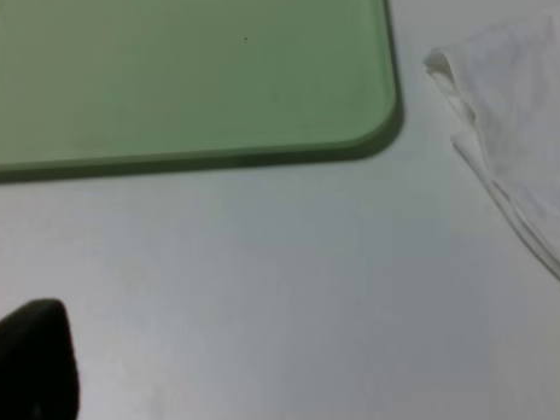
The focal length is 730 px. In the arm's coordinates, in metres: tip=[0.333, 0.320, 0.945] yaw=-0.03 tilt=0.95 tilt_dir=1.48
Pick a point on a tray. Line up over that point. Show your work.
Tray: pixel (179, 16)
Spot straight below the gripper: below the picture
Error right in the picture ≈ -0.081 m
Error up in the picture ≈ 0.277 m
Picture right, in the arm's axes = (cos(yaw), sin(yaw)) = (cos(-0.03), sin(-0.03)) = (1.000, -0.030)
Picture up, in the arm's axes = (-sin(yaw), cos(yaw)) = (0.030, 1.000)
Move = error right × picture right + error up × picture up = -0.081 × (1.000, -0.030) + 0.277 × (0.030, 1.000) = (-0.073, 0.279) m
Target = tip + move = (0.333, 0.320) + (-0.073, 0.279) = (0.260, 0.599) m
Length of the move = √((-0.073)² + 0.279²) = 0.288 m
Lined up to begin with (within 0.02 m)? 0.288 ≥ 0.02, so no
